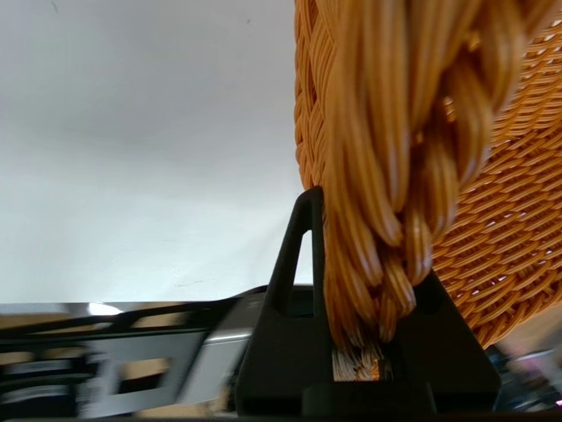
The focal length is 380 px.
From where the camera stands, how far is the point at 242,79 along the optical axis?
0.264 m

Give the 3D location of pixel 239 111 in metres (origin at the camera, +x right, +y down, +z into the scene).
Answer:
(-0.029, -0.071, 0.277)

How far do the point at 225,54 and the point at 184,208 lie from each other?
12.3 cm

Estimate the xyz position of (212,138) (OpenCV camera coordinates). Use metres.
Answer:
(-0.049, -0.053, 0.282)

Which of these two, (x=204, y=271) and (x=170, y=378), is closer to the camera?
(x=204, y=271)

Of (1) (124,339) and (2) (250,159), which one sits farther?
(1) (124,339)

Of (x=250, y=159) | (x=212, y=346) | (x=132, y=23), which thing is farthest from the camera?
(x=212, y=346)

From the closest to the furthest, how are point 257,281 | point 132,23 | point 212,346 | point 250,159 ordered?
point 132,23
point 250,159
point 257,281
point 212,346

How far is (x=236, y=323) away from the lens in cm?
46.0

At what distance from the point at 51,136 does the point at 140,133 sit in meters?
0.050

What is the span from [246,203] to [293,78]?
0.364 feet

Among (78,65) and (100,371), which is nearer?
(78,65)

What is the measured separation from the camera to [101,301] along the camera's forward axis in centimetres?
33.6

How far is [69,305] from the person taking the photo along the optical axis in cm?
36.1

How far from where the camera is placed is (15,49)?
215 mm

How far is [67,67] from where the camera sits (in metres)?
0.227

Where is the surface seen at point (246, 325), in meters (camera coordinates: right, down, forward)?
(-0.041, 0.140, 0.464)

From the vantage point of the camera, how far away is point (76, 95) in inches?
9.33

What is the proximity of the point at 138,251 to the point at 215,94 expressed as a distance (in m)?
0.144

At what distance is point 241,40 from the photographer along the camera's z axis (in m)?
0.249

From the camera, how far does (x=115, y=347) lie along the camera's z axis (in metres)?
0.399

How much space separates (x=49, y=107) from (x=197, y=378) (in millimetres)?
363

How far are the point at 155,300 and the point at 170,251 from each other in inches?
2.45
